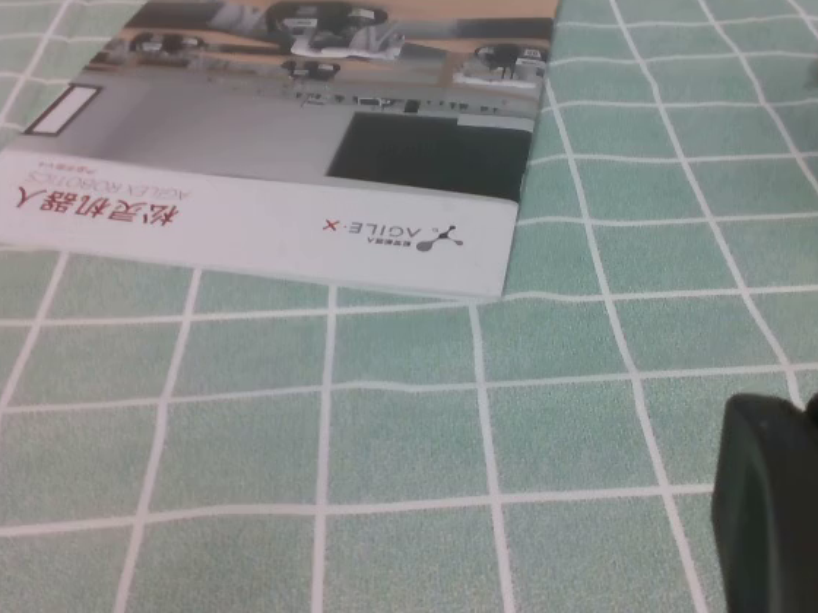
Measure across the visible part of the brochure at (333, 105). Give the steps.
Physical size ~ 21.4 cm
Edges: (77, 77), (533, 128)
Apparent size = sqrt((533 - 77)**2 + (128 - 77)**2) = 459 px
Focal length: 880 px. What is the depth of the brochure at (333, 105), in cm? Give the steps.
Distance = focal length * physical size / apparent size = 880 * 21.4 / 459 = 41.0 cm
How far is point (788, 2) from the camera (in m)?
0.48
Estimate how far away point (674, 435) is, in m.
0.27
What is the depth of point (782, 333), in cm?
29.9
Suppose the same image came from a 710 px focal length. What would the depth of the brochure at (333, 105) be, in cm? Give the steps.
Distance = focal length * physical size / apparent size = 710 * 21.4 / 459 = 33.1 cm
